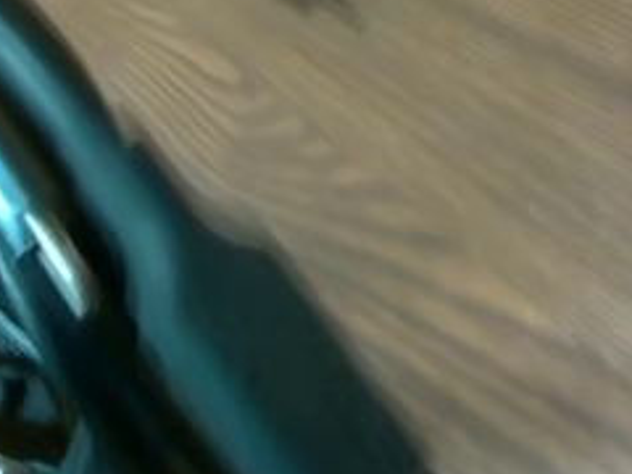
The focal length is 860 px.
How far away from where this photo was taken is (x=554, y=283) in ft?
1.10

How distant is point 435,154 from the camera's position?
39.1cm

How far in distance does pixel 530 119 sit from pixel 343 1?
0.15 metres

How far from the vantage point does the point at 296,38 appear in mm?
482

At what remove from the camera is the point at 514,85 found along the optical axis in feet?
1.24

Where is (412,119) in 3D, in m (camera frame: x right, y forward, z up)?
(0.043, 0.407, 0.055)

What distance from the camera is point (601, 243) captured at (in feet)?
1.08

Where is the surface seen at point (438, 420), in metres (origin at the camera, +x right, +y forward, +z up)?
(0.045, 0.343, -0.070)

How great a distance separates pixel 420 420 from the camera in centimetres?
34.7

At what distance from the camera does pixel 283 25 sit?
0.49m

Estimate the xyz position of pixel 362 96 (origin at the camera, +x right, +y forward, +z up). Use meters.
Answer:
(0.021, 0.434, 0.071)

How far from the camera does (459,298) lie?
35.8 centimetres

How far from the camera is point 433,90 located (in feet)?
1.33

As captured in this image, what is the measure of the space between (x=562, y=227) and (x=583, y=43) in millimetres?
82
